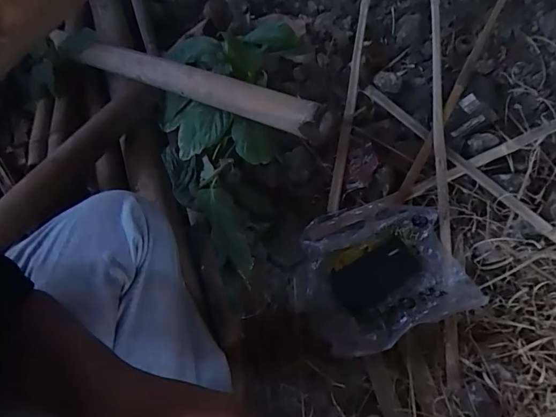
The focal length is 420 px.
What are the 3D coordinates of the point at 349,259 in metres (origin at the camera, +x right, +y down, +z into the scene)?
(0.133, 0.095, 0.792)

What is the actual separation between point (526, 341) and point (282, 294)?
42.3 centimetres

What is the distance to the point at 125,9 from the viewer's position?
1079 mm

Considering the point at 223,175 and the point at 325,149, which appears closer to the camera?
the point at 223,175

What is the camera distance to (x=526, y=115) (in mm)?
1003

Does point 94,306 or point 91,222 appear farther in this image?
point 91,222

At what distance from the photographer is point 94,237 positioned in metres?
0.525

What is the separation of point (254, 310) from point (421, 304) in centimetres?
29.1

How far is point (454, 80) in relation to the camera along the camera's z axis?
99.1 cm

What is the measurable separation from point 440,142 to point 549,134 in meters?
0.264

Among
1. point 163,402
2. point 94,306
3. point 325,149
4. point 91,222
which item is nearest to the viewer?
point 163,402

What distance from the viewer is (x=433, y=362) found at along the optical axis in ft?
2.308

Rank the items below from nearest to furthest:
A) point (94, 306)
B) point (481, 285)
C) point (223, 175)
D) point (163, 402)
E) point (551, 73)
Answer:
point (163, 402)
point (94, 306)
point (223, 175)
point (481, 285)
point (551, 73)

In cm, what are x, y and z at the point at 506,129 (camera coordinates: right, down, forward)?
(51.9, -18.0, 96.3)

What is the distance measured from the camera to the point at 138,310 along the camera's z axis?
0.511 m

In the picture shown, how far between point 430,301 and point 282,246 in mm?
269

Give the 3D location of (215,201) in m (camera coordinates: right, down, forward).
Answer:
(-0.101, -0.011, 0.684)

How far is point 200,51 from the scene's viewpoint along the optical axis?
801 mm

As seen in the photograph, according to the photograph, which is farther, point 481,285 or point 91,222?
point 481,285

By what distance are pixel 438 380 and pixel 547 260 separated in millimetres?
322

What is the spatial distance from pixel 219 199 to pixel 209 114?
0.518ft

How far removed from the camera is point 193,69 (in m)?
0.720

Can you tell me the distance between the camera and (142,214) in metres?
0.565
